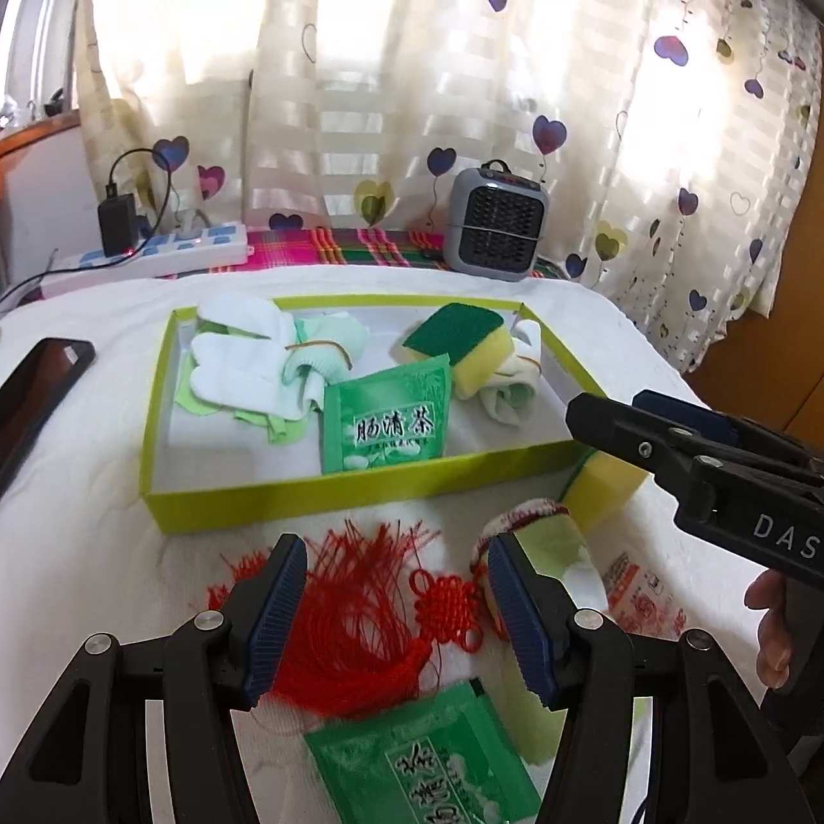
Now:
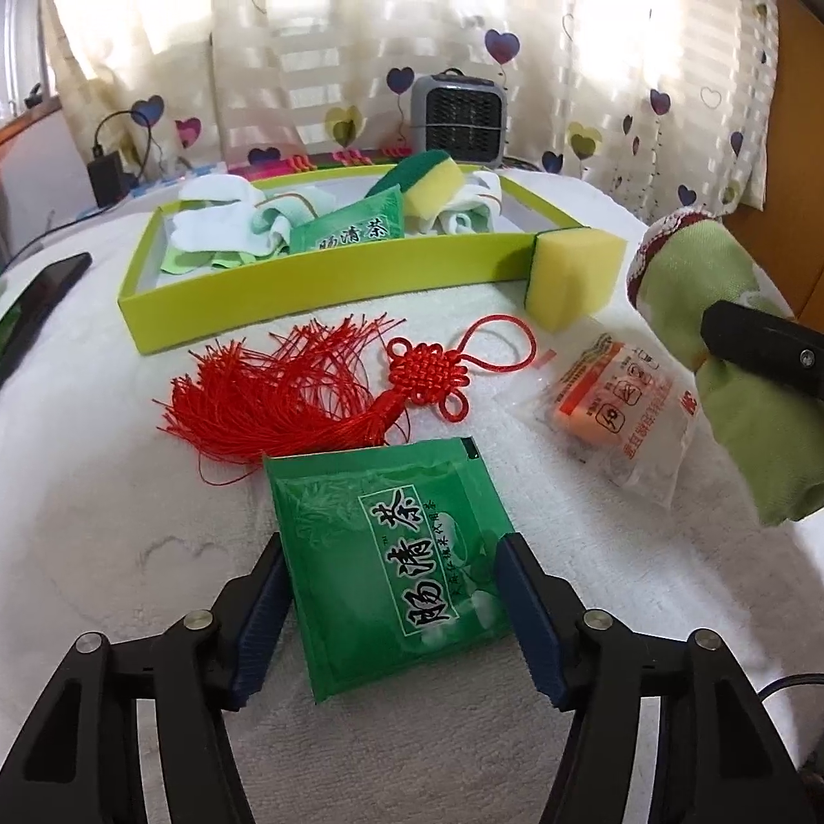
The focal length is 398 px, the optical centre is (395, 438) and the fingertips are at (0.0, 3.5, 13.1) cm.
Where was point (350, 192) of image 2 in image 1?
[386, 322]
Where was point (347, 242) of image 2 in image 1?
[390, 437]
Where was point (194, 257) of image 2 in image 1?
[215, 405]
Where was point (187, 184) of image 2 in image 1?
[210, 293]
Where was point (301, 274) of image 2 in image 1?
[344, 488]
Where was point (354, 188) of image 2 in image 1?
[390, 318]
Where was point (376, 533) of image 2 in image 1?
[401, 781]
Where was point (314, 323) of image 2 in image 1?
[350, 528]
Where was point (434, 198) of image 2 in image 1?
[480, 370]
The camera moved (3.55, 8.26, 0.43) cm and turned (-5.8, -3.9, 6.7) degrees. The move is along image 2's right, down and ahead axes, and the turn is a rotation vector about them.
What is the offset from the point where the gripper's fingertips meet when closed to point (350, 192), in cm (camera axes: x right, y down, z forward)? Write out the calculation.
Match in image 1: (386, 322)
Lens distortion: too large to triangulate
Estimated depth ≈ 26.6 cm
Right of the camera ≈ -3.5 cm
Down from the camera ≈ -19.2 cm
Offset = (right, down, depth) - fingertips = (-3.5, -19.2, 26.6) - (0.0, 3.5, 13.1) = (-3.5, -22.7, 13.5) cm
Between the fingers? no
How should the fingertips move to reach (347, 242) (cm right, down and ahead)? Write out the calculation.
Match in image 1: (390, 437)
Lens distortion: too large to triangulate
Estimated depth ≈ 19.4 cm
Right of the camera ≈ -2.6 cm
Down from the camera ≈ -10.5 cm
Offset = (right, down, depth) - fingertips = (-2.6, -10.5, 19.4) - (0.0, 3.5, 13.1) = (-2.6, -14.0, 6.3) cm
Between the fingers? no
